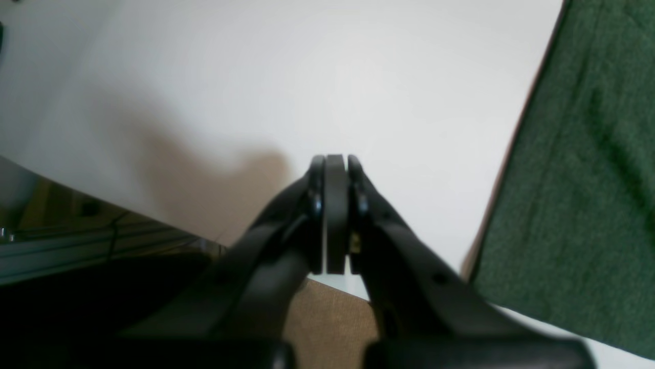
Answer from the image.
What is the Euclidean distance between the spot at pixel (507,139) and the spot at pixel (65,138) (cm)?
35.2 cm

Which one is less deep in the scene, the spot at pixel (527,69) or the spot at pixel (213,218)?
the spot at pixel (527,69)

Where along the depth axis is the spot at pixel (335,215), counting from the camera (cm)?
9.4 cm

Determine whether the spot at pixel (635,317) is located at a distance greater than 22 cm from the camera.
no

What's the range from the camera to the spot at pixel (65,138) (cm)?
24.9 cm

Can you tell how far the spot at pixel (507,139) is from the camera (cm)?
14.9 cm

